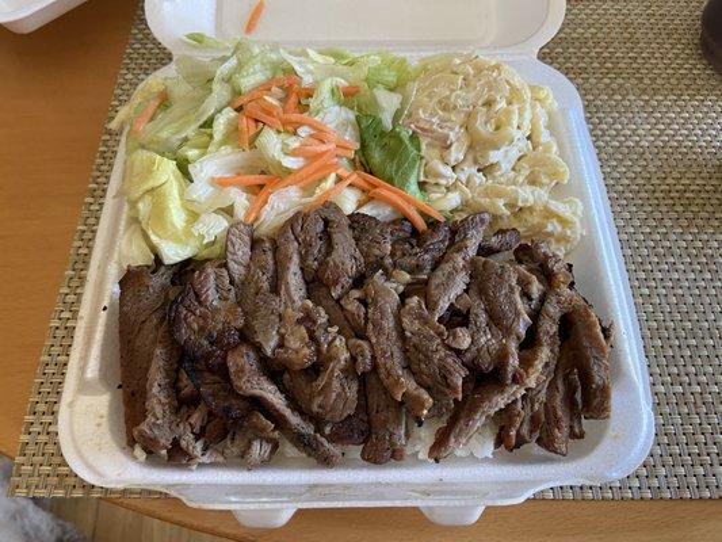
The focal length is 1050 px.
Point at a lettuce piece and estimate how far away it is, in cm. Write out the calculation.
Pixel: (160, 205)
Opposite edges: (138, 151), (183, 259)
Apparent size = √((183 − 138)² + (259 − 151)²) = 117 px
Actual size ≈ 5.2 cm
Distance = focal length × actual size ÷ apparent size = 1050 × 5.2 ÷ 117 = 46.7 cm
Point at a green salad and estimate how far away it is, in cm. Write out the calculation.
Pixel: (263, 145)
Opposite edges: (125, 172), (401, 115)
Apparent size = √((401 − 125)² + (172 − 115)²) = 282 px
Actual size ≈ 13.0 cm
Distance = focal length × actual size ÷ apparent size = 1050 × 13.0 ÷ 282 = 48.4 cm
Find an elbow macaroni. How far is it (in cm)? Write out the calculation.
Pixel: (492, 148)
Opposite edges: (428, 63), (568, 251)
Apparent size = √((568 − 428)² + (251 − 63)²) = 234 px
Actual size ≈ 11.0 cm
Distance = focal length × actual size ÷ apparent size = 1050 × 11.0 ÷ 234 = 49.4 cm
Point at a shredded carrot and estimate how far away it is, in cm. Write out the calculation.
Pixel: (402, 195)
Opposite edges: (359, 171), (443, 218)
Apparent size = √((443 − 359)² + (218 − 171)²) = 96 px
Actual size ≈ 4.3 cm
Distance = focal length × actual size ÷ apparent size = 1050 × 4.3 ÷ 96 = 47.0 cm
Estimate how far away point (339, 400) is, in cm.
41.0
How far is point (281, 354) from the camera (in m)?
0.413
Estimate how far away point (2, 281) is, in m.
0.507
